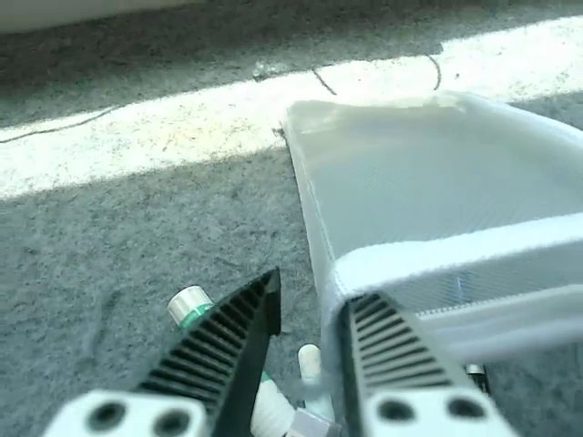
Comparing the spot at 219,340 and the spot at 291,146, the smaller distance from the camera belongs to the spot at 219,340.
For the spot at 74,391 versus the spot at 40,175, the deeper object is the spot at 40,175.
Of the spot at 468,98 and the spot at 404,19, the one farther from the camera is the spot at 404,19.
Measured in 3D, the distance from the spot at 404,19 to the spot at 74,391 is 38 cm.
From the lens, the spot at 67,122 is about 31 cm away.
A string stretched from the spot at 219,340 to the spot at 40,175 would measure 24 cm.
